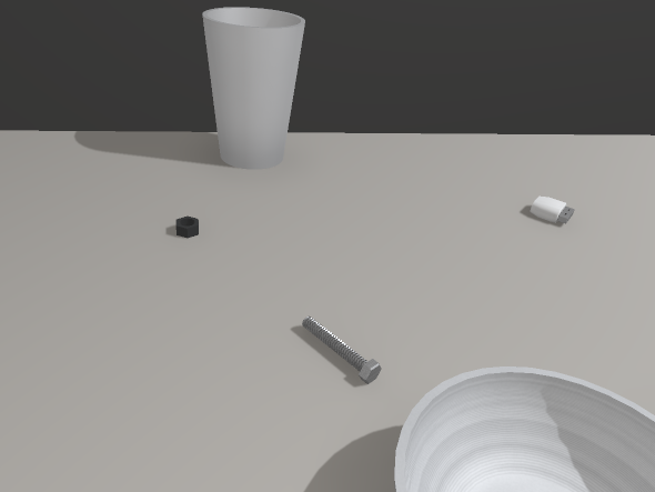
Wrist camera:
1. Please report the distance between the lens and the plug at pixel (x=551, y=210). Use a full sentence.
From where the picture was taken, the plug at pixel (x=551, y=210) is about 37.4 cm away.
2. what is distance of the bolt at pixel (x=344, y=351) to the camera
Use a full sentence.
The depth of the bolt at pixel (x=344, y=351) is 24.3 cm.
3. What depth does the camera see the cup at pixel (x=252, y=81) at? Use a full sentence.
The depth of the cup at pixel (x=252, y=81) is 36.5 cm.
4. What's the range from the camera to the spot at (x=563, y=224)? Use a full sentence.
Measured from the camera, the spot at (x=563, y=224) is 37.7 cm away.
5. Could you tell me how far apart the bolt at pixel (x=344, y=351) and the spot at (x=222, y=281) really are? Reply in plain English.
Straight-line distance, the bolt at pixel (x=344, y=351) to the spot at (x=222, y=281): 8.2 cm.
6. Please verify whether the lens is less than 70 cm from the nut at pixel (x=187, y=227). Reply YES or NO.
YES
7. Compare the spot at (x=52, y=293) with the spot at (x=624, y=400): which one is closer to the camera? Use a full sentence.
Of the spot at (x=624, y=400) and the spot at (x=52, y=293), the one nearer the lens is the spot at (x=624, y=400).
